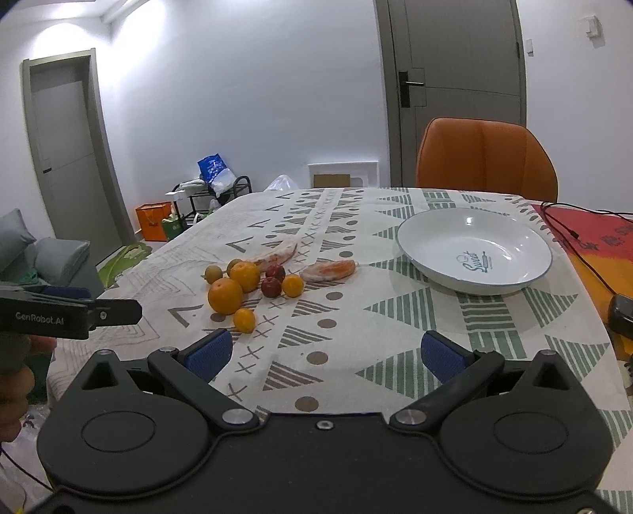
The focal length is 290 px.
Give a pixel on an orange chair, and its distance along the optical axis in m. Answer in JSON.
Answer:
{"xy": [487, 158], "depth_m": 0.780}

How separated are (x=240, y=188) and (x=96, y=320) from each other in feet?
6.431

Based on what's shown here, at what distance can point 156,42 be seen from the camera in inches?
61.62

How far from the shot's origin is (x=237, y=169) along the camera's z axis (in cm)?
201.5

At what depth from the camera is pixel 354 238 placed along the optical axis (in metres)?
0.442

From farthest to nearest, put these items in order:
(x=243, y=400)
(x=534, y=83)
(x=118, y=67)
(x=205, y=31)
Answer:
(x=118, y=67), (x=205, y=31), (x=534, y=83), (x=243, y=400)

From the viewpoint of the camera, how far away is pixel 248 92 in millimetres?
1704

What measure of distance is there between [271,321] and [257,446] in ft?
0.843

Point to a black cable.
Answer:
(572, 233)

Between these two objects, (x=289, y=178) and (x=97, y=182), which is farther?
(x=97, y=182)

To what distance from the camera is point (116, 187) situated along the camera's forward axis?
2164mm

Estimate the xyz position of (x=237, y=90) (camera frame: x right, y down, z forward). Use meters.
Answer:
(-0.601, -1.165, 1.708)

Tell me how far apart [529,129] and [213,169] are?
2.082m

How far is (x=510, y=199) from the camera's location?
53.2 centimetres

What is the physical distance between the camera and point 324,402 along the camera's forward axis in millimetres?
209

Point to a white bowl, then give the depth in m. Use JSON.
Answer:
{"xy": [475, 250], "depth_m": 0.370}

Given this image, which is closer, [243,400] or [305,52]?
[243,400]

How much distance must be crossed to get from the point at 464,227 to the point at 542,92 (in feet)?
4.634

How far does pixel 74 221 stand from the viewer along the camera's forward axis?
182.4 cm

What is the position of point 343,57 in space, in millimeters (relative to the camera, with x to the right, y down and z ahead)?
(106, -1224, 1467)
